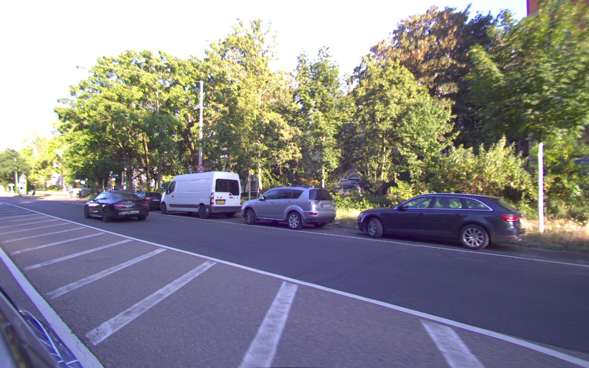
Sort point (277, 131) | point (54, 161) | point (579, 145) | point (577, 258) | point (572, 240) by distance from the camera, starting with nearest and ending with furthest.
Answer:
point (577, 258)
point (572, 240)
point (579, 145)
point (277, 131)
point (54, 161)

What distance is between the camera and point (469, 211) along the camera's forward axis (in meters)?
8.07

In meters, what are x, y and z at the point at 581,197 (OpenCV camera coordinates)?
(11.10, 0.55, 11.64)

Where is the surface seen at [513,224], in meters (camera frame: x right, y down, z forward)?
(5.49, 1.00, 7.50)

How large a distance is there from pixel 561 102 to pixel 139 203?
50.0ft

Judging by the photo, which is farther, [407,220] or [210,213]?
[210,213]

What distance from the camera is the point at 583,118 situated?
820cm

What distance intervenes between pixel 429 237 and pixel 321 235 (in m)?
3.62

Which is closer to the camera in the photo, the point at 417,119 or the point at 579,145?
the point at 579,145

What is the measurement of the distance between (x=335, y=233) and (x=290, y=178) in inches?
601

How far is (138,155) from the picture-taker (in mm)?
37018

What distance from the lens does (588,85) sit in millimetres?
7559

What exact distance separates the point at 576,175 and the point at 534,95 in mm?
6590

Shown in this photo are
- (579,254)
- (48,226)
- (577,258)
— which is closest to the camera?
(577,258)

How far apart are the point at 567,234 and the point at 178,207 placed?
16.9 m

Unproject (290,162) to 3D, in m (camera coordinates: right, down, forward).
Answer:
(0.01, -1.59, 25.08)

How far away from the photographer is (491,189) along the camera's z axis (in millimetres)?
14218

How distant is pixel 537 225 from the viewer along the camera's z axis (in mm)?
9120

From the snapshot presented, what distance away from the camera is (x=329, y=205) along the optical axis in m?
12.0

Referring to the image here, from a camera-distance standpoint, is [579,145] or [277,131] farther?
[277,131]

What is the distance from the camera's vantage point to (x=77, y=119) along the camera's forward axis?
26.9 m

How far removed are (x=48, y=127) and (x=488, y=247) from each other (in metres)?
79.2

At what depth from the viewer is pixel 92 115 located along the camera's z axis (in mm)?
26659
